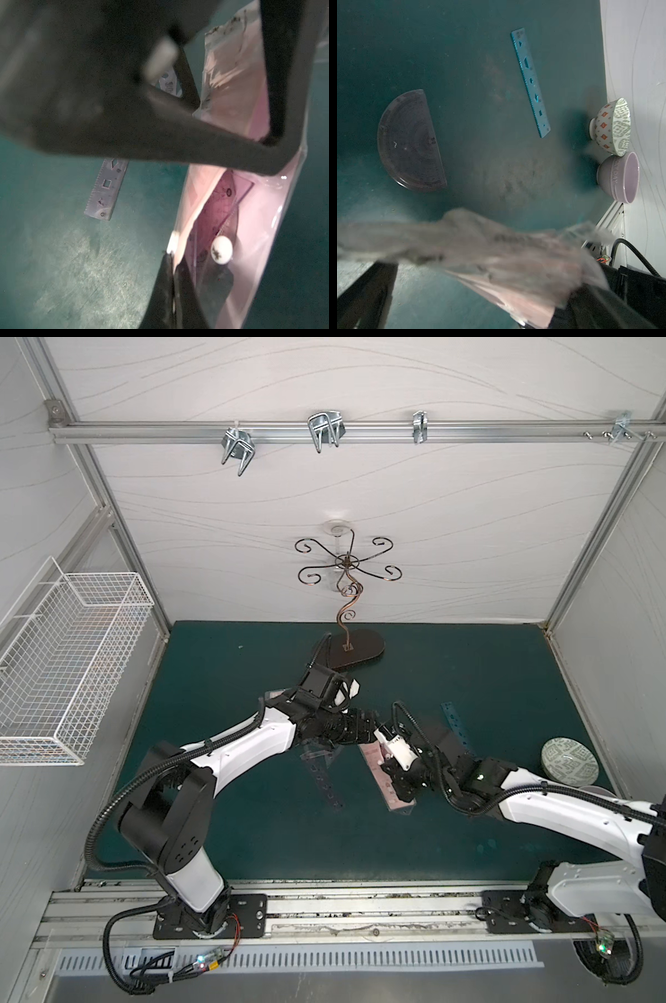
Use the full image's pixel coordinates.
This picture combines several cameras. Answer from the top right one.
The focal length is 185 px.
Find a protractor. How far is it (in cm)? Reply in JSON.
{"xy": [410, 142], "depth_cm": 18.0}
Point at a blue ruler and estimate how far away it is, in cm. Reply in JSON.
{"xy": [530, 82], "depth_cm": 28.9}
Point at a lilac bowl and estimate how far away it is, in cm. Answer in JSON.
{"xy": [619, 178], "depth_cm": 39.9}
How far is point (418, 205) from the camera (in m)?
0.187
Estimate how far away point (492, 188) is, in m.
0.247
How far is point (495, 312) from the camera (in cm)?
25.9
